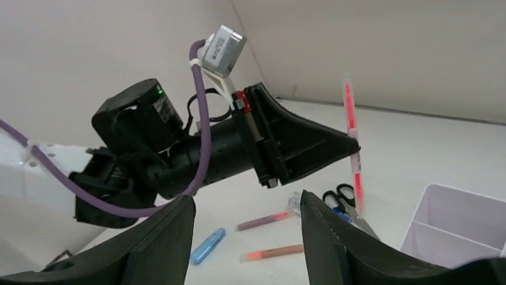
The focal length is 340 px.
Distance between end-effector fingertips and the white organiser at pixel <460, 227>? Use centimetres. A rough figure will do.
about 36 centimetres
